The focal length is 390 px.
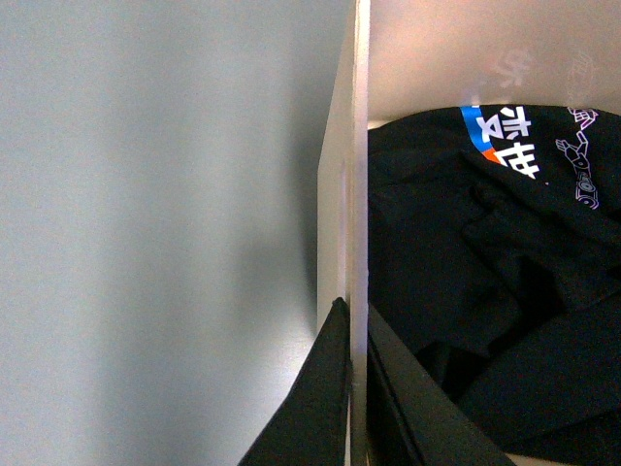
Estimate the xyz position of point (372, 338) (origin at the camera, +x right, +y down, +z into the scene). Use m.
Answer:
(0.013, 0.021, 0.081)

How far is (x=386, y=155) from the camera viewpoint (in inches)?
11.07

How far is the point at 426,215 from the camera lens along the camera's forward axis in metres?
0.29

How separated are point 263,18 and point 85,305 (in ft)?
1.03

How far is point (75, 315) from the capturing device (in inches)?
13.06

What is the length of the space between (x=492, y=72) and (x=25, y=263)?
392 millimetres

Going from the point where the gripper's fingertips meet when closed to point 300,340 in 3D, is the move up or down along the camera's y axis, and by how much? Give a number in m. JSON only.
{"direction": "down", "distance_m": 0.069}

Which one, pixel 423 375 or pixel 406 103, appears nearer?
pixel 423 375

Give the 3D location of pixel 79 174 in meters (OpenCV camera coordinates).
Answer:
(-0.208, -0.058, 0.346)

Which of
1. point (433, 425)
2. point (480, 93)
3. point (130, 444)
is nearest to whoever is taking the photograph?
point (433, 425)

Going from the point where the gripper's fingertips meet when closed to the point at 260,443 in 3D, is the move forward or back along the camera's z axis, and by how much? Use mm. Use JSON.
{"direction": "back", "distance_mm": 44}

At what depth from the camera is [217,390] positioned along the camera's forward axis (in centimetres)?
33.3

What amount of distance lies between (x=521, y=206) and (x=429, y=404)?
259mm

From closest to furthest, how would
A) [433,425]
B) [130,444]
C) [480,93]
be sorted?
1. [433,425]
2. [480,93]
3. [130,444]

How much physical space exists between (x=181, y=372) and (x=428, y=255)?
0.746 ft

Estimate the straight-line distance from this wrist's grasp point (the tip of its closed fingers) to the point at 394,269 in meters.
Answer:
0.18

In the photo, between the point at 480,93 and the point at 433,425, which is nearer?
the point at 433,425

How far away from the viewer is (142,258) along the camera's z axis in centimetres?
34.2

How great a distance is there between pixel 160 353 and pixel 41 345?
10.0 cm

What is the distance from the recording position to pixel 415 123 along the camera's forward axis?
288 millimetres

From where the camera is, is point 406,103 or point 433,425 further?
point 406,103

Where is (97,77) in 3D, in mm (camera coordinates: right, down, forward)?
(-198, -150, 357)

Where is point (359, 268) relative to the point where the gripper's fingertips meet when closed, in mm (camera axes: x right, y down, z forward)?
(1, -15, -21)

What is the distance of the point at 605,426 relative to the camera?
0.25 meters

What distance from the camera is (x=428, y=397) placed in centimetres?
6.7

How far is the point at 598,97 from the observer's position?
27.2 centimetres

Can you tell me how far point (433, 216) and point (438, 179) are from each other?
2.8cm
